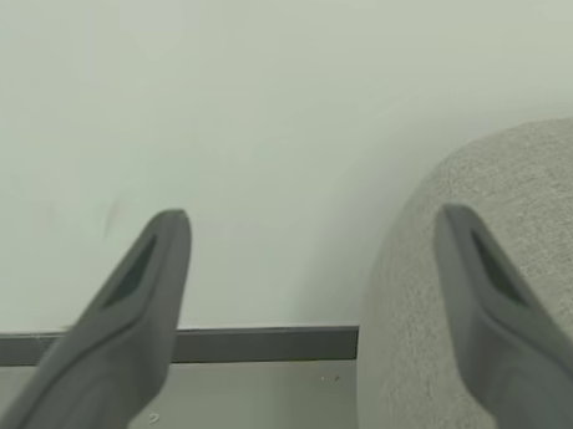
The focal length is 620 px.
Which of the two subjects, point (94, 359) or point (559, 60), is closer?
point (94, 359)

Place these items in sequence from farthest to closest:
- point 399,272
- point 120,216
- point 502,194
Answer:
1. point 120,216
2. point 399,272
3. point 502,194

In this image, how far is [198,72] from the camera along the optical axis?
1.320ft

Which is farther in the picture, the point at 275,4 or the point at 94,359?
the point at 275,4

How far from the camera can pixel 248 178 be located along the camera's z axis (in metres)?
0.455

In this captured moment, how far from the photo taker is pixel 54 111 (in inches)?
16.70

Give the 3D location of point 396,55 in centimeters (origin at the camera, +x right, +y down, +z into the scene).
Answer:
(7.1, -10.2, 39.0)

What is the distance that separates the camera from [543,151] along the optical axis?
0.276m

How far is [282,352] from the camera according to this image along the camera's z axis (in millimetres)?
579

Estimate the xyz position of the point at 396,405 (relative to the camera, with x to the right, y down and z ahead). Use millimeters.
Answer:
(46, 80, 258)

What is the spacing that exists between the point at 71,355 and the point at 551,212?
0.691ft

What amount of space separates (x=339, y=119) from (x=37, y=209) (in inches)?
9.67

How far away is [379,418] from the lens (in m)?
0.283

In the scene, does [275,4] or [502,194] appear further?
[275,4]

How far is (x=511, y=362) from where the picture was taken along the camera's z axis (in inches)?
3.03

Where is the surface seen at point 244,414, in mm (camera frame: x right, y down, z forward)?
(-36, 178, 550)

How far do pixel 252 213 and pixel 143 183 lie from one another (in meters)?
0.085

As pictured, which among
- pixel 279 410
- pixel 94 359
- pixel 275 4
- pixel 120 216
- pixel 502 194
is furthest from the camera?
pixel 279 410

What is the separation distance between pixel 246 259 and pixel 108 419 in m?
0.432

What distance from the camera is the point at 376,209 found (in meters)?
0.470

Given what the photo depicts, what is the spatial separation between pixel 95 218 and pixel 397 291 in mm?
284

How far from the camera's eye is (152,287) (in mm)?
87

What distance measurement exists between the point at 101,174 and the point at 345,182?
18.2cm
